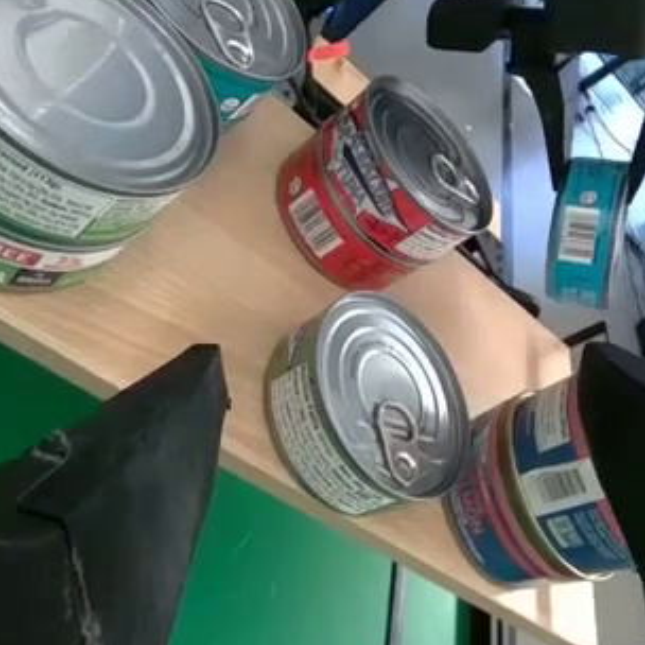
Is the red-labelled tin at (389, 185) too wide to be grasped by fingers that can open only to 0.18 metres?
A) No B) Yes
Answer: A) No
Direction check: does moving the blue-labelled tin at (537, 491) to the red-labelled tin at (389, 185) mean going left or right in the image?
A) left B) right
Answer: A) left
Going by the picture alone, is the blue-labelled tin at (537, 491) up or down from the red-labelled tin at (389, 185)? Choose one.
A) up B) down
Answer: B) down
